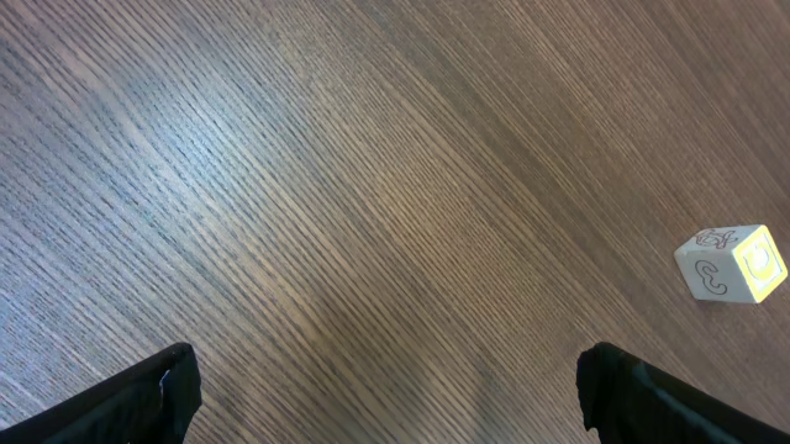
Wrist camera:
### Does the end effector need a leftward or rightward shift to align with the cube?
right

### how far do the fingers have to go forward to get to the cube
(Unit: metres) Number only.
0.09

